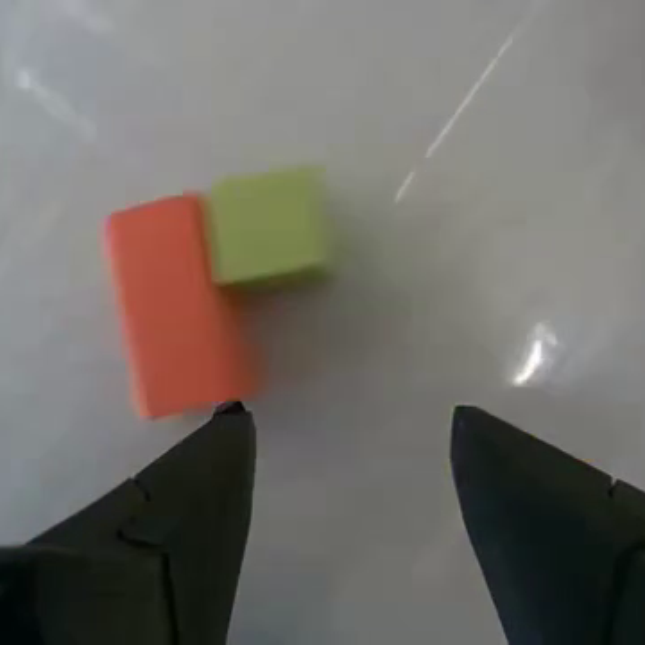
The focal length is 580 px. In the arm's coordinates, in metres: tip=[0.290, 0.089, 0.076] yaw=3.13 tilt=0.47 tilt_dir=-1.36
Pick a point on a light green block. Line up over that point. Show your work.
Light green block: at (266, 228)
Spot straight below the gripper: (361, 413)
Gap right in the image ≈ -0.024 m
Gap up in the image ≈ 0.051 m
Image right, in the arm's axes = (cos(yaw), sin(yaw)) = (cos(3.13), sin(3.13)) = (-1.000, 0.012)
Image up, in the arm's axes = (-sin(yaw), cos(yaw)) = (-0.012, -1.000)
Move = gap right × image right + gap up × image up = -0.024 × (-1.000, 0.012) + 0.051 × (-0.012, -1.000) = (0.023, -0.051) m
Goal = tip + move = (0.290, 0.089) + (0.023, -0.051) = (0.313, 0.038) m
Distance to move = √(0.023² + (-0.051)²) = 0.056 m
Lined up before the move (within 0.02 m)? 0.056 ≥ 0.02, so no
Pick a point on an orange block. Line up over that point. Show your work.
Orange block: at (174, 310)
Spot straight below the gripper: (361, 413)
Gap right in the image ≈ -0.049 m
Gap up in the image ≈ 0.029 m
Image right, in the arm's axes = (cos(yaw), sin(yaw)) = (cos(3.13), sin(3.13)) = (-1.000, 0.012)
Image up, in the arm's axes = (-sin(yaw), cos(yaw)) = (-0.012, -1.000)
Move = gap right × image right + gap up × image up = -0.049 × (-1.000, 0.012) + 0.029 × (-0.012, -1.000) = (0.049, -0.030) m
Goal = tip + move = (0.290, 0.089) + (0.049, -0.030) = (0.339, 0.059) m
Distance to move = √(0.049² + (-0.030)²) = 0.057 m
Lined up before the move (within 0.02 m)? 0.057 ≥ 0.02, so no
